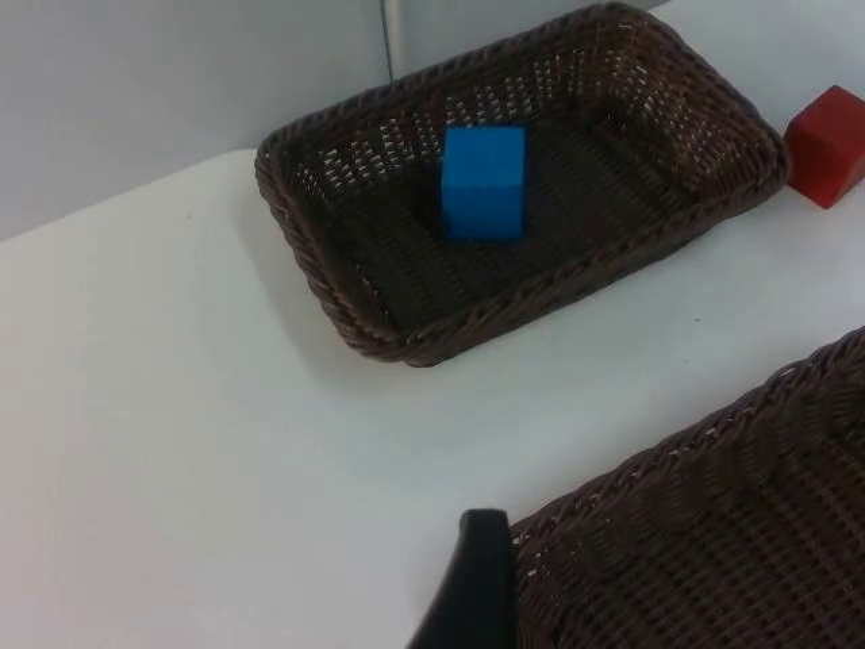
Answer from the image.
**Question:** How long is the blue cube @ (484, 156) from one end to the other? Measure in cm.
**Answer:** 6.8

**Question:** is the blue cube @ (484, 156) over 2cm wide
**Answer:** yes

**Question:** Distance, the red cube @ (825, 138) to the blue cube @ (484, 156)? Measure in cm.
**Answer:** 21.8

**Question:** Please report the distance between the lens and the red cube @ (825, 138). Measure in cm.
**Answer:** 52.8

